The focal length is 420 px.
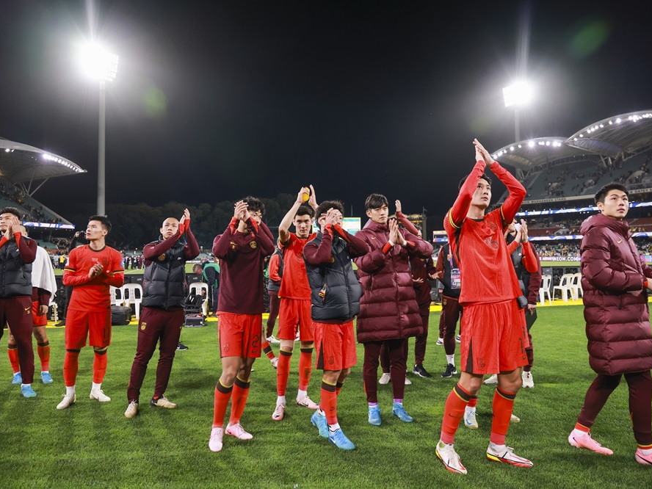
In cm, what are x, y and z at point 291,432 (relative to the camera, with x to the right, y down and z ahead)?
(-32, 174, 387)

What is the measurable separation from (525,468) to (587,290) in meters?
1.45

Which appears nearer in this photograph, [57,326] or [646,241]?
[57,326]

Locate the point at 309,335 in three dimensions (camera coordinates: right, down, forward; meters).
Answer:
(-0.19, 1.05, 4.82)

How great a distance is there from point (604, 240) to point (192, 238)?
3.89 metres

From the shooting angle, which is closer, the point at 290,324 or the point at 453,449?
the point at 453,449

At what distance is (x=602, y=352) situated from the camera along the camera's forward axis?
325 cm

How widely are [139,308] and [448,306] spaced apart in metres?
8.53

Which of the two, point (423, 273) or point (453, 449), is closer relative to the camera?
point (453, 449)

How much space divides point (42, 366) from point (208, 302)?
6.79m

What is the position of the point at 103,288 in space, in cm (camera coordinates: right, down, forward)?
(-255, 51, 478)

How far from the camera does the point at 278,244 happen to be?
189 inches

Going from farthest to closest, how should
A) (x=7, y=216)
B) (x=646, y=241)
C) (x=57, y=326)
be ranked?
(x=646, y=241) → (x=57, y=326) → (x=7, y=216)

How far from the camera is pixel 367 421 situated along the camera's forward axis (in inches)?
162

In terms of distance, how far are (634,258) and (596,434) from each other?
1.64 metres

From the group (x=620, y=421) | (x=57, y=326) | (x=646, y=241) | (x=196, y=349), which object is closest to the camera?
(x=620, y=421)

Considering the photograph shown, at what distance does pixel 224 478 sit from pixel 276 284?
4189 mm

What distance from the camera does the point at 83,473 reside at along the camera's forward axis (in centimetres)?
306

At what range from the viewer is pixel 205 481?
2949mm

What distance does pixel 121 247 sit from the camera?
68596 millimetres

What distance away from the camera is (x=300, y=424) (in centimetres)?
409

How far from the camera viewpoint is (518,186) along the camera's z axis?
319 cm

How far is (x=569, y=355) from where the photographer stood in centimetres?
708
